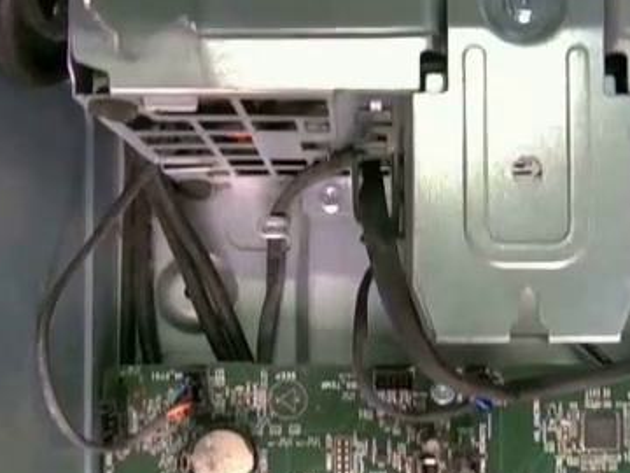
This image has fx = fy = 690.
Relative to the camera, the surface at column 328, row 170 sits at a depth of 21 centimetres.
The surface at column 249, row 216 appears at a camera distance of 25 centimetres.
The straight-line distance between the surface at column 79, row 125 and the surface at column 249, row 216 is 6 centimetres.
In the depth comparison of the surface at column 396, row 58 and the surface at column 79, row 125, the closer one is the surface at column 396, row 58.
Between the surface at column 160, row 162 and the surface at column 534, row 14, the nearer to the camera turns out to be the surface at column 534, row 14.
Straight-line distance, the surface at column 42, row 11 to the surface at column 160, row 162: 7 centimetres.
